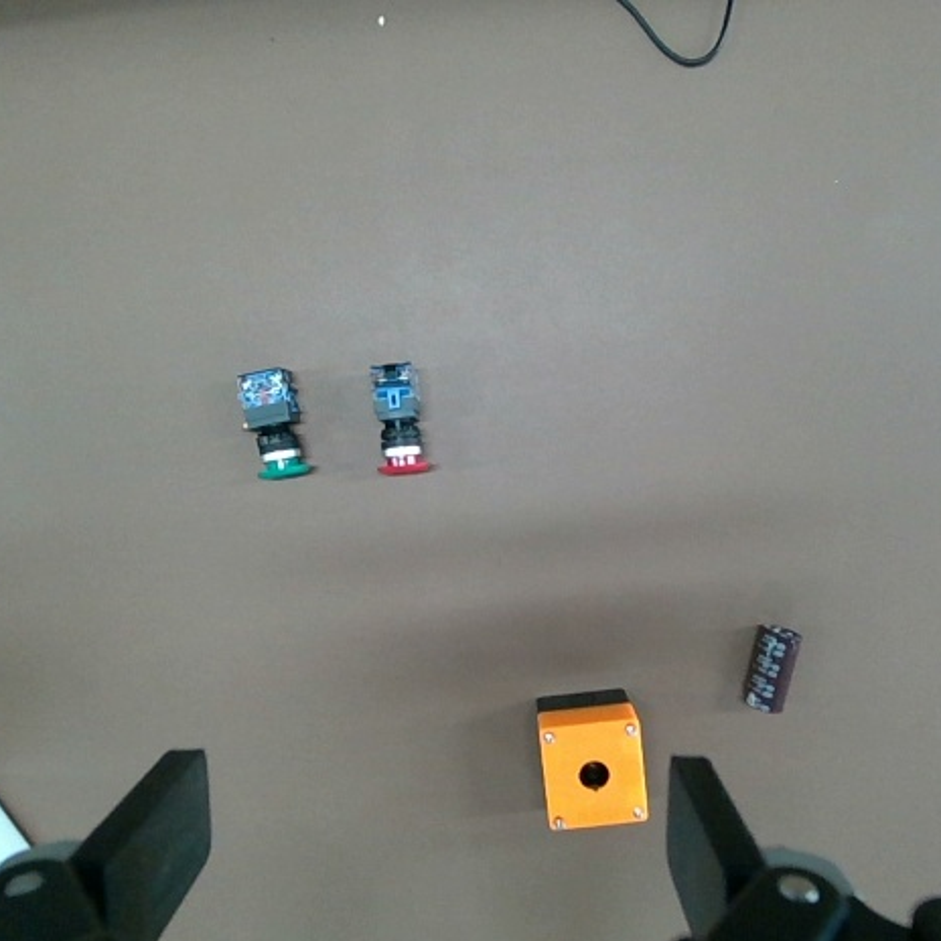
How far away does the orange box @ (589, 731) sit from the point where this was shot? 22.1 inches or so.
How much do the fingers need to go left or right to get in line with the orange box? That's 3.1 inches right.
